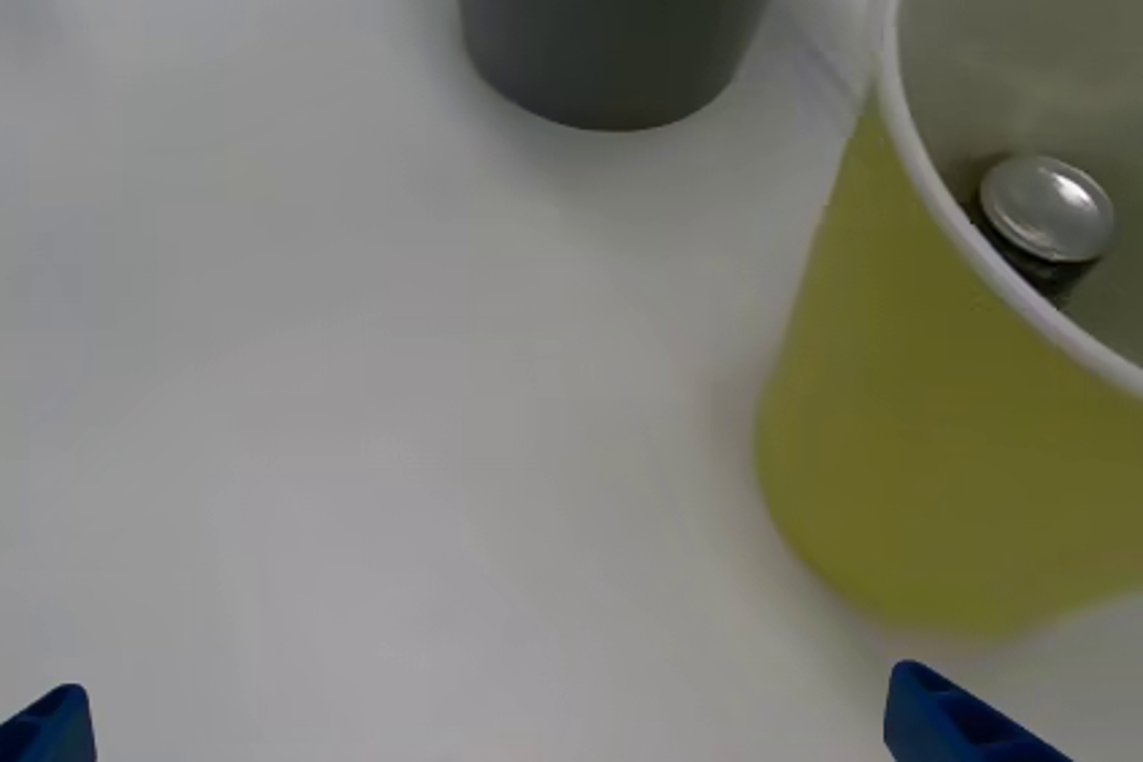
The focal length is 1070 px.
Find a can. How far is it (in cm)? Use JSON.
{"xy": [1044, 209], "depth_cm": 39.3}
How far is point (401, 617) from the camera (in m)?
0.425
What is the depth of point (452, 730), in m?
0.406
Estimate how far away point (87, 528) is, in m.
0.432
